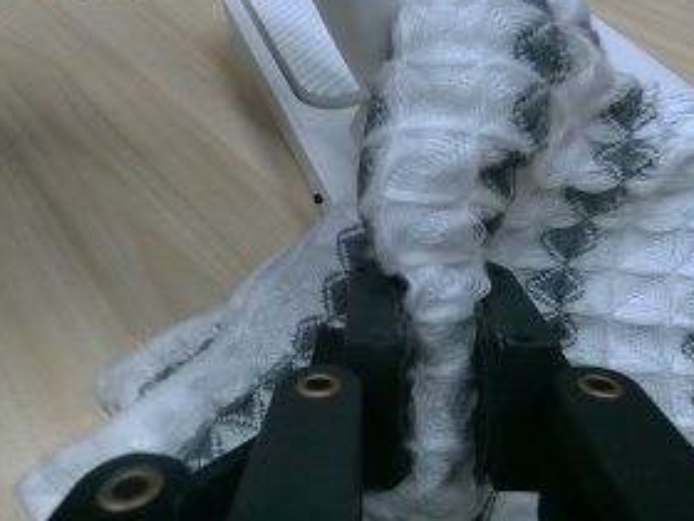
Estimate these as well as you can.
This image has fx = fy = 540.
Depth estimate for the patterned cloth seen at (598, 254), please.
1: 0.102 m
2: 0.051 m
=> 1
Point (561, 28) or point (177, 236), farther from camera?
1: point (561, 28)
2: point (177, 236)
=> 2
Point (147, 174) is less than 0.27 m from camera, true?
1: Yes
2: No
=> 1
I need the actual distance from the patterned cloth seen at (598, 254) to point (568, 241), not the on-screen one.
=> 0.006 m
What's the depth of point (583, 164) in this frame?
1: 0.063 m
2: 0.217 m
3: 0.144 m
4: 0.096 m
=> 4
